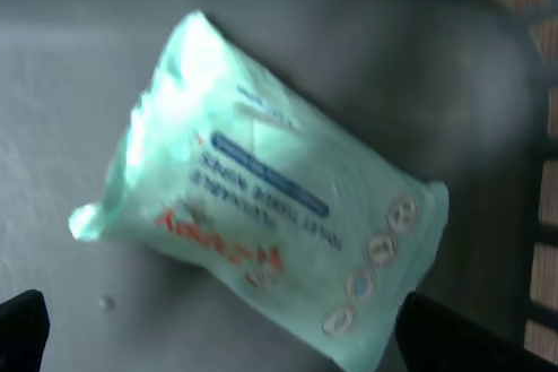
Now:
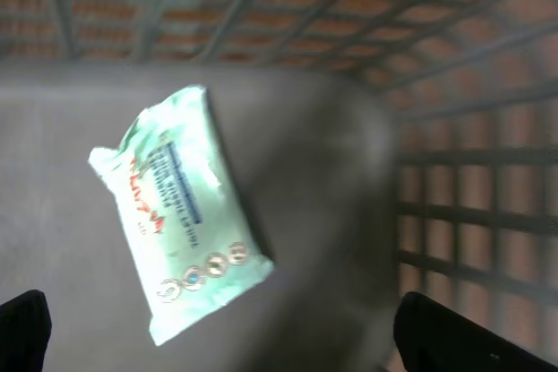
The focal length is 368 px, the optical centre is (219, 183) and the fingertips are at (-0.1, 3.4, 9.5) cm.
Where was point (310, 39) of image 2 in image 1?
out of view
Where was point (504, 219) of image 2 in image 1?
out of view
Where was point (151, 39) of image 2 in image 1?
out of view
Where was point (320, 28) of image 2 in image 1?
out of view
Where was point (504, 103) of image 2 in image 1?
out of view
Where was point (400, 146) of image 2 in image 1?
[541, 124]
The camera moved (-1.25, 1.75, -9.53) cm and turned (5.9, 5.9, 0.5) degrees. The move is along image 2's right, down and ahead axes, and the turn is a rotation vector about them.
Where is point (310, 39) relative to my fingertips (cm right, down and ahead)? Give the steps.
In image 1: out of view, so can't triangulate
Estimated depth ≈ 19.3 cm
Right of the camera = (x − centre x) × depth / focal length = (310 − 219) × 19.3 / 368 = 4.8 cm
Down from the camera = (y − centre y) × depth / focal length = (39 − 183) × 19.3 / 368 = -7.6 cm
From the fingertips = (right, down, depth) − fingertips = (4.8, -7.6, 19.3) − (-0.1, 3.4, 9.5) = (4.9, -11.0, 9.8) cm
Would the fingertips close on that exact spot? no
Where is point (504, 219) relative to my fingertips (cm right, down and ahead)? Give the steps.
In image 1: out of view, so can't triangulate
Estimated depth ≈ 20.1 cm
Right of the camera ≈ 15.8 cm
Down from the camera ≈ 2.0 cm
From the fingertips = (right, down, depth) − fingertips = (15.8, 2.0, 20.1) − (-0.1, 3.4, 9.5) = (15.9, -1.4, 10.6) cm
Would the fingertips close on that exact spot? no
